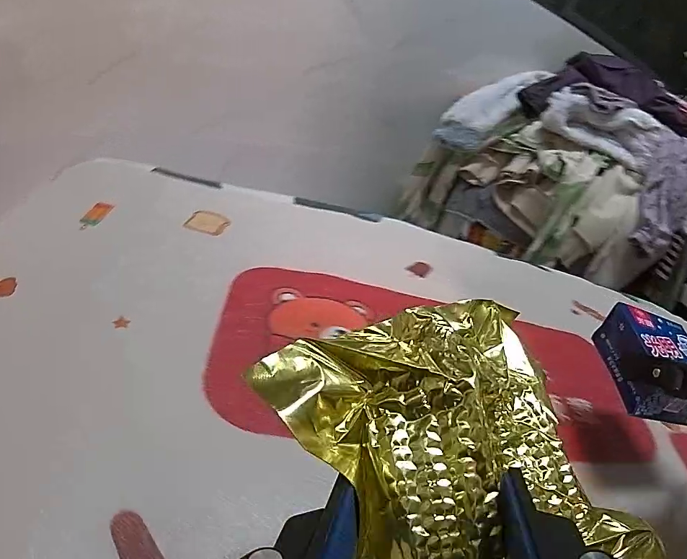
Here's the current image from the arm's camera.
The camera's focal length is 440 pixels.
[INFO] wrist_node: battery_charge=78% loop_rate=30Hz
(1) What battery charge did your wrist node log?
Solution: 78%
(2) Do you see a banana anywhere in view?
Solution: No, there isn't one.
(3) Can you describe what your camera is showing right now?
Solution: My gripper is at a shiny, crumpled gold wrapper over a pale mat with cartoon prints, with a small blue box to the right and a heap of fabric behind.
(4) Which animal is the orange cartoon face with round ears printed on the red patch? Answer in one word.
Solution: Bear
(5) How far does the camera sit from point (484, 84)? Reply in plain English.
Solution: Point (484, 84) is at a depth of 1116 mm.
(6) What is the distance between the camera and the crumpled gold foil wrapper at (453, 483)? Reply in plain English.
Solution: From the lens, the crumpled gold foil wrapper at (453, 483) is about 110 mm away.
